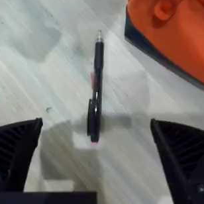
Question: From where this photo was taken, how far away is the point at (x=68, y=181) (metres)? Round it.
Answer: Depth: 0.31m.

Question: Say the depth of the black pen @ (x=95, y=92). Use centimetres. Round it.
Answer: I'd estimate 31cm.

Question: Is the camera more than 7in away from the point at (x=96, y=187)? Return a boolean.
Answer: true

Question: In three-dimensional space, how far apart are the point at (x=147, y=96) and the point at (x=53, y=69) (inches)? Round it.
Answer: Looks like 5in.

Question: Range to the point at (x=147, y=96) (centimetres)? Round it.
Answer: Roughly 31cm from the viewpoint.

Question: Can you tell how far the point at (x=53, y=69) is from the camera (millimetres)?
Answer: Approximately 322mm.

